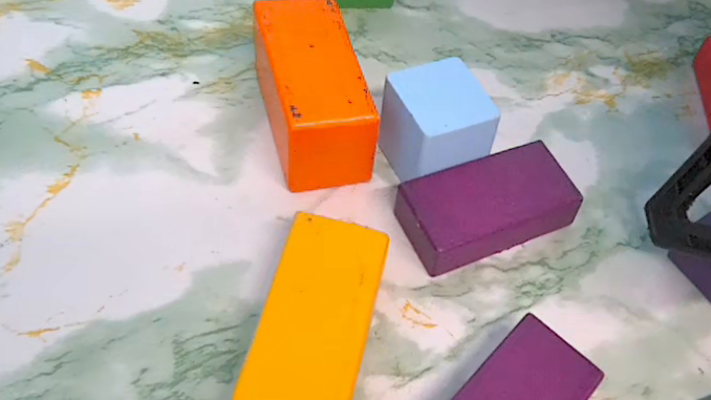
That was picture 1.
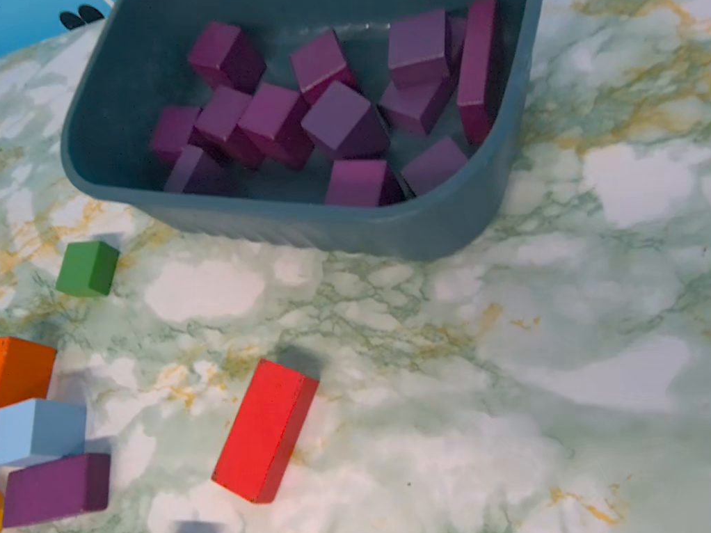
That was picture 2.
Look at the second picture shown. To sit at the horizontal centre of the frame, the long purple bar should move right.
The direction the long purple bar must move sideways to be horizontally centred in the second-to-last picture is left.
